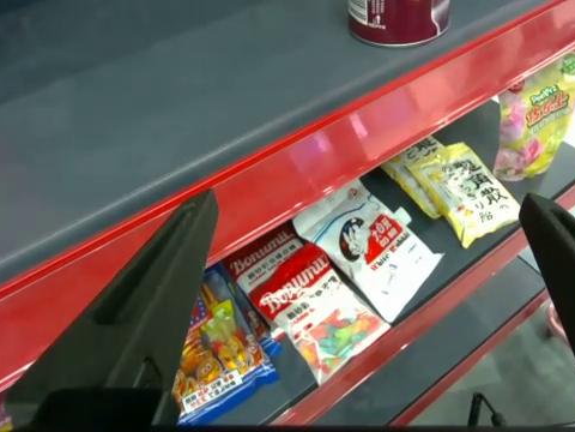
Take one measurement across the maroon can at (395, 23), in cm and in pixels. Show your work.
Physical size ≈ 6.1 cm
Opposite edges: (349, 23), (448, 23)
Apparent size = 448 − 349 = 99 px
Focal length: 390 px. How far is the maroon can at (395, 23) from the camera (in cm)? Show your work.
Distance from the camera = focal length × physical size / apparent size = 390 × 6.1 / 99 = 24.0 cm
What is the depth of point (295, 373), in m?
0.54
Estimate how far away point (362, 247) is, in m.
0.60
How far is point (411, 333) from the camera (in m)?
0.59
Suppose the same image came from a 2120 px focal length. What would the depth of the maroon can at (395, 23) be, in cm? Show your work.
Distance from the camera = focal length × physical size / apparent size = 2120 × 6.1 / 99 = 130.6 cm
